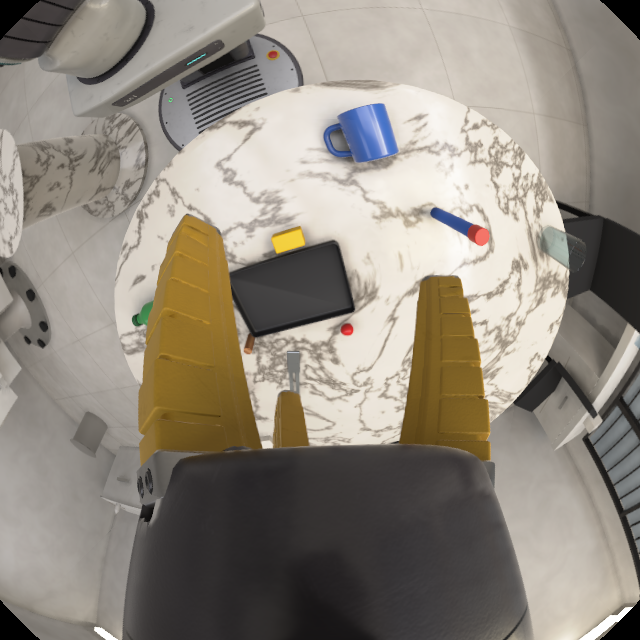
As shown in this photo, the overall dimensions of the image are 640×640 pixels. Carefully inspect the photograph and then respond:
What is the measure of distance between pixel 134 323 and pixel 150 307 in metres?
0.08

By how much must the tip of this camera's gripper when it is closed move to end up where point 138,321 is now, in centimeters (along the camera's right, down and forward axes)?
(-39.2, 0.6, 32.8)

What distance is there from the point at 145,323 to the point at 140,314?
0.02 m

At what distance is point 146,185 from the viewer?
3.188 feet

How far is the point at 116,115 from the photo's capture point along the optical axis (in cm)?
68.8

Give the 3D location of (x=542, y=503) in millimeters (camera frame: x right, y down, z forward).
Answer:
(2161, 1782, 1337)

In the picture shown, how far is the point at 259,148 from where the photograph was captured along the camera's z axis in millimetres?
337

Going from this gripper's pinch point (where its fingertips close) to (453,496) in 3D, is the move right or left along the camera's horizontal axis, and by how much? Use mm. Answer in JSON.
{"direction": "right", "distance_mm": 23}

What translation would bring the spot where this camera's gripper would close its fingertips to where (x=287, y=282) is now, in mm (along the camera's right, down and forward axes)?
(-56, -68, 339)

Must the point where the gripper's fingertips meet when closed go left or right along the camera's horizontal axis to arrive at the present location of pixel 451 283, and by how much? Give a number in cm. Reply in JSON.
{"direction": "right", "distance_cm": 6.7}

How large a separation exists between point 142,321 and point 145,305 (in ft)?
0.12

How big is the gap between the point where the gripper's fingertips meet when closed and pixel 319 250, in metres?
0.33

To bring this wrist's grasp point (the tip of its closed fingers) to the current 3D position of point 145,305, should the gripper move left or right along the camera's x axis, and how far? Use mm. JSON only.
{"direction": "left", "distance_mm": 358}

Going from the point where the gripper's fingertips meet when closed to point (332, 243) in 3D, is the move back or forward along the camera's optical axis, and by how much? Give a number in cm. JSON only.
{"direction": "forward", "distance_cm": 28.3}

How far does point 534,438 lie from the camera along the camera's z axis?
6.262ft

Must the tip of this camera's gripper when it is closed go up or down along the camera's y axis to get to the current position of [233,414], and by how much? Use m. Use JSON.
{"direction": "down", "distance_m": 0.023}

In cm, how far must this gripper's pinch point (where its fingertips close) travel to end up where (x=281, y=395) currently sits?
5.9

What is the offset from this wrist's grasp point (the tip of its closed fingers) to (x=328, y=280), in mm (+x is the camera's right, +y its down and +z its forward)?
(21, -72, 341)

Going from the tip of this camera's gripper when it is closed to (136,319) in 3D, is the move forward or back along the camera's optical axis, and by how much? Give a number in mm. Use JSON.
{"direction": "forward", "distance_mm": 326}

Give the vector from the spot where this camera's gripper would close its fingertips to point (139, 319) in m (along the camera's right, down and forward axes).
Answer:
(-0.384, 0.001, 0.322)
